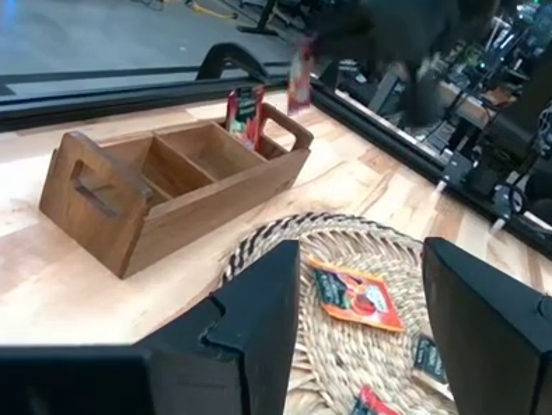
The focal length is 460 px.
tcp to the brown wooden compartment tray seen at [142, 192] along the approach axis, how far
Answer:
That'd be 143 mm.
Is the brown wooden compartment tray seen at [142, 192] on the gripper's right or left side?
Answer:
Left, no doubt.
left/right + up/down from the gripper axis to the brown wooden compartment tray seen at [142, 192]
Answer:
You'd move 114 mm to the left and 37 mm down.
